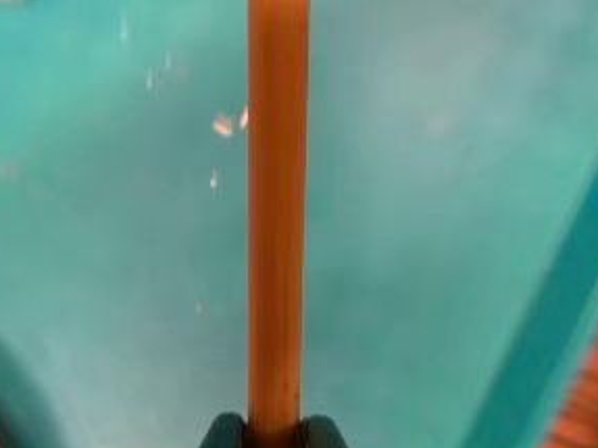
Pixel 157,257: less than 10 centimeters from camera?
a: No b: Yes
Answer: a: No
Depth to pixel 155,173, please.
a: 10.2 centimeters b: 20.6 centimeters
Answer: b: 20.6 centimeters
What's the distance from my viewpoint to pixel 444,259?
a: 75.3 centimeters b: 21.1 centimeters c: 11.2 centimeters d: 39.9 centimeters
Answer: b: 21.1 centimeters
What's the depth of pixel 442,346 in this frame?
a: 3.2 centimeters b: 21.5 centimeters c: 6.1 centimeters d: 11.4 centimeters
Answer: b: 21.5 centimeters
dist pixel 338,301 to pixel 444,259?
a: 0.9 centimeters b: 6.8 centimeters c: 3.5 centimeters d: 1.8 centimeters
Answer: c: 3.5 centimeters
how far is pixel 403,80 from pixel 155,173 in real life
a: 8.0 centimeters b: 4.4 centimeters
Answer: a: 8.0 centimeters
